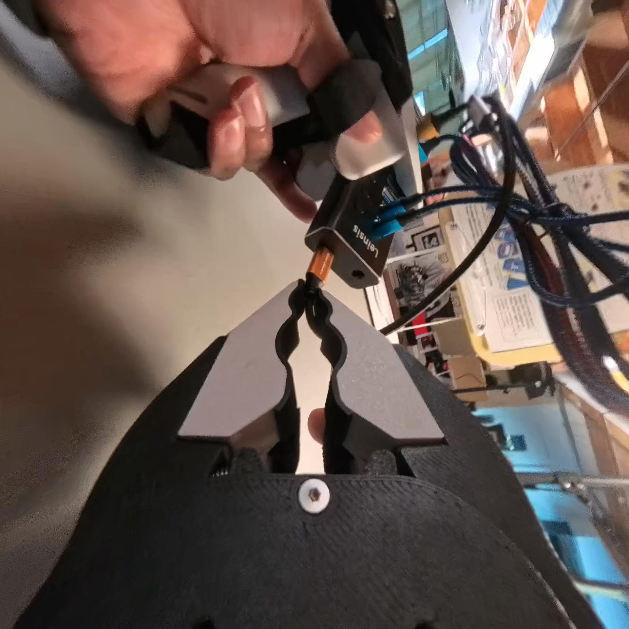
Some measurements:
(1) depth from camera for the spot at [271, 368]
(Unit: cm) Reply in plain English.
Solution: From the lens, the spot at [271, 368] is about 8.4 cm away.
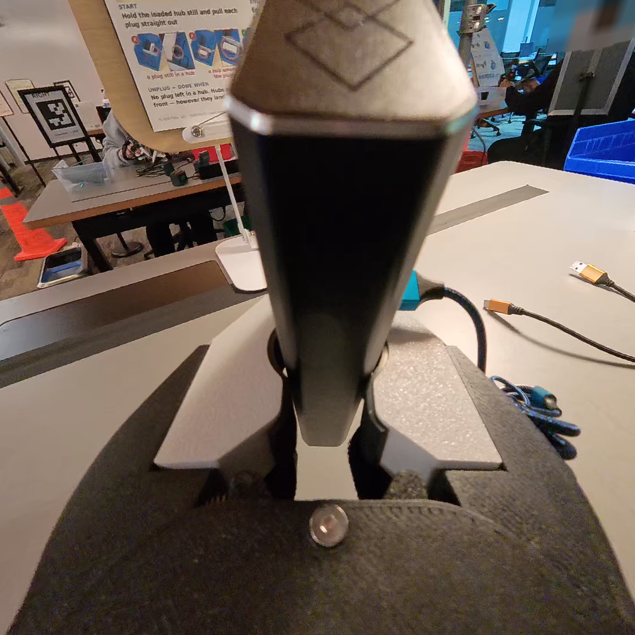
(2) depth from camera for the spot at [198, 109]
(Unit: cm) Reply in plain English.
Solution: From the lens, the spot at [198, 109] is about 36.9 cm away.
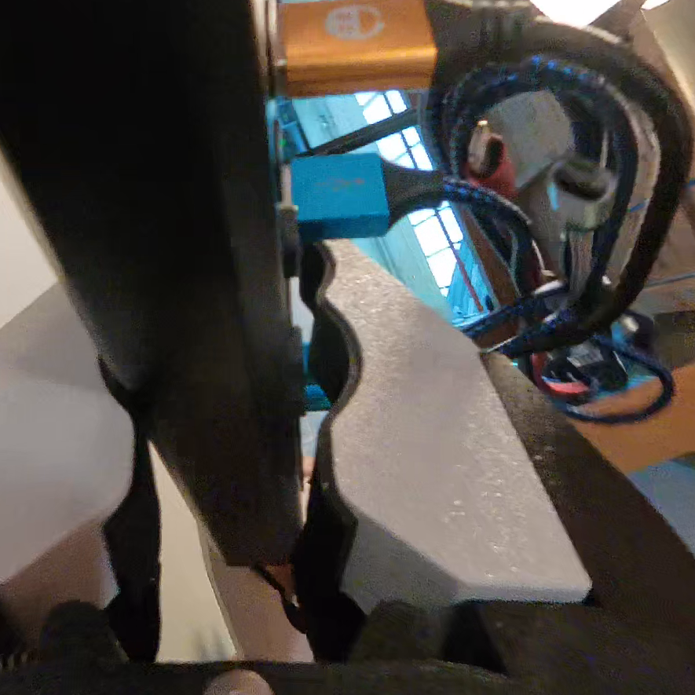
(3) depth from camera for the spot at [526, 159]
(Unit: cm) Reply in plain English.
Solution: From the lens, the spot at [526, 159] is about 305.8 cm away.
